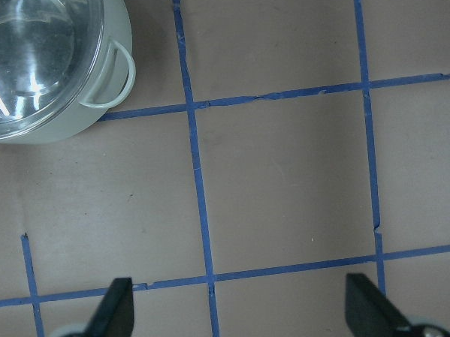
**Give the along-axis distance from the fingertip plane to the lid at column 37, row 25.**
0.281 m.

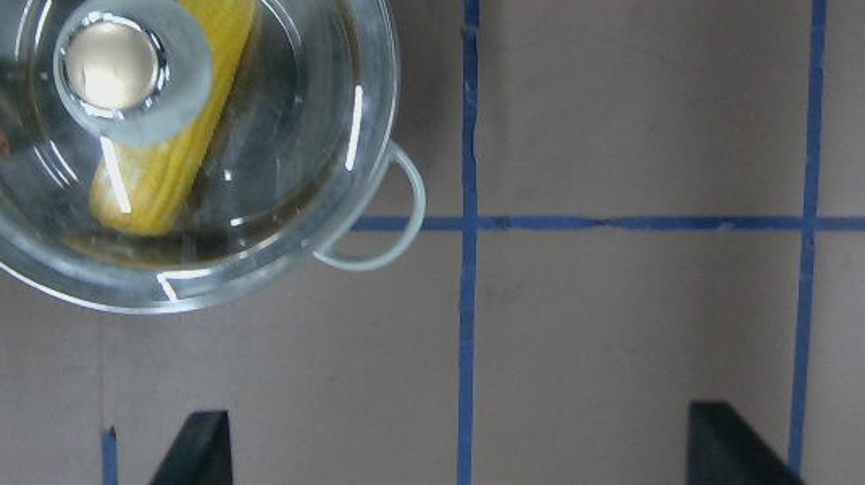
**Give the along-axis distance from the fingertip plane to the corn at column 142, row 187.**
0.254 m.

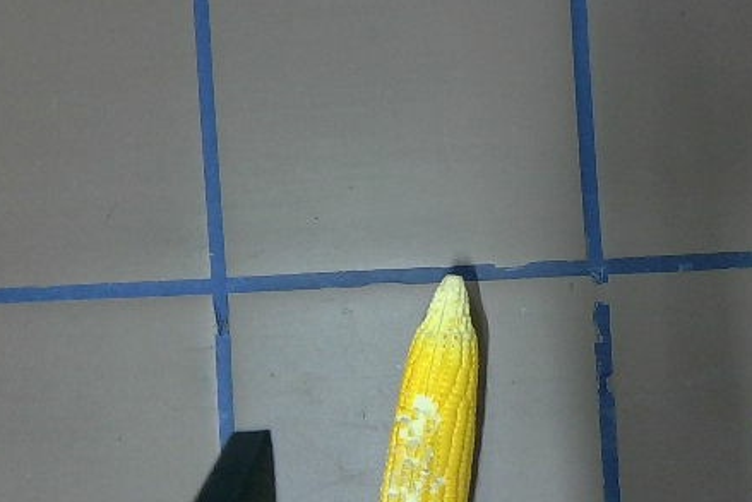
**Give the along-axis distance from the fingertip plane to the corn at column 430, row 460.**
0.279 m.

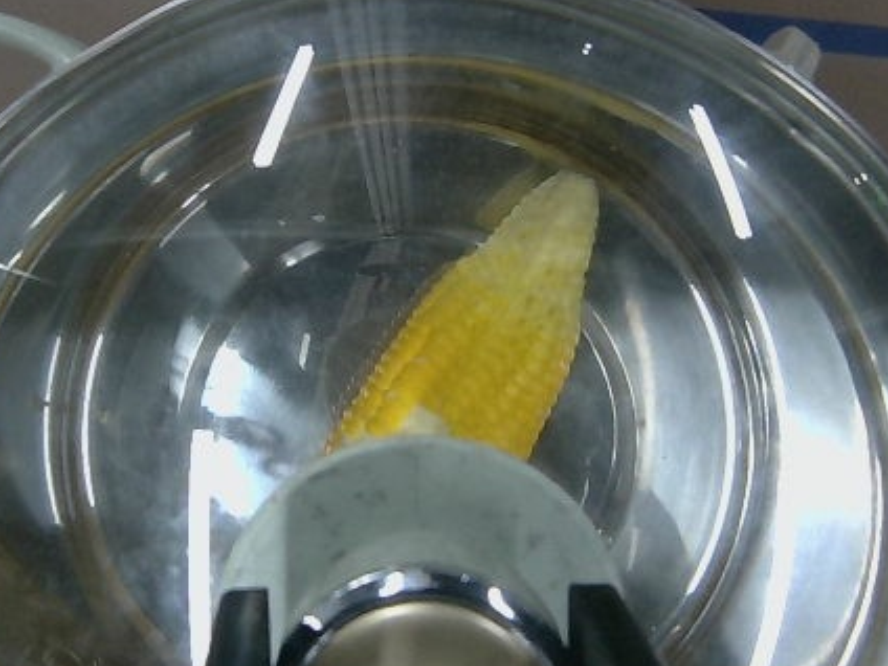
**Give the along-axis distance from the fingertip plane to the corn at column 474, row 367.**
0.078 m.

